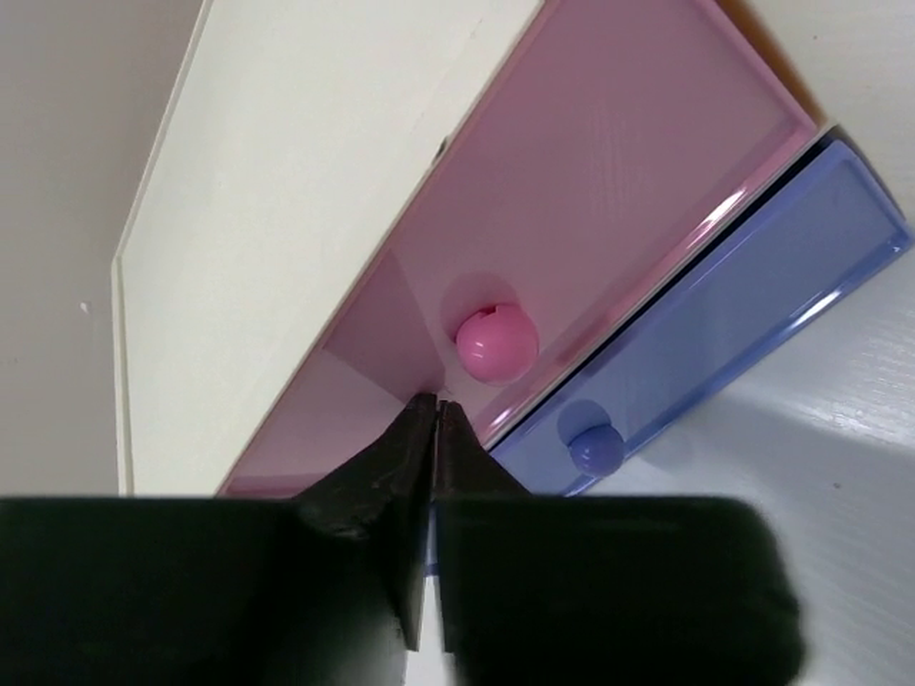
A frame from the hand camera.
| the blue drawer depth estimate (millimeters) | 167 |
| width of the pink knob (millimeters) | 18 |
